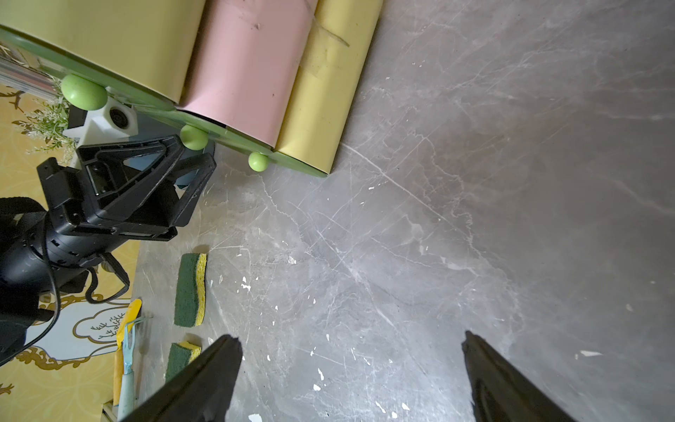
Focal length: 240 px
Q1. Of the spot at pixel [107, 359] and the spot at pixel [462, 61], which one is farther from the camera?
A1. The spot at pixel [107, 359].

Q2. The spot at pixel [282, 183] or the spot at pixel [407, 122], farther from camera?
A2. The spot at pixel [282, 183].

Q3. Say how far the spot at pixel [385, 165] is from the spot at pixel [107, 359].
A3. 855 mm.

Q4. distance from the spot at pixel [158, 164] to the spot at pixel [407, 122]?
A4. 224 mm.

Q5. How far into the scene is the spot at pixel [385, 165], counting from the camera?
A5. 239 mm.

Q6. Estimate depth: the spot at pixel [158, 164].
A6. 196 mm.

